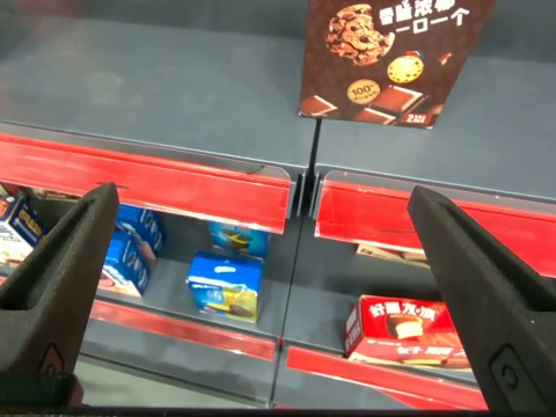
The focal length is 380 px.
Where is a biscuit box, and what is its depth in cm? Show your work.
Position in the image: (393, 58)
Endpoints: (303, 52), (464, 64)
Span in pixels = sqrt((464 - 303)^2 + (64 - 52)^2) = 161 px
Physical span ≈ 9.1 cm
Distance = focal length * physical span / span in pixels = 380 * 9.1 / 161 = 21.5 cm
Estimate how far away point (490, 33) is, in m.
0.310
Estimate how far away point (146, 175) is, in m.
0.268
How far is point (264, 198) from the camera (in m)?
0.255
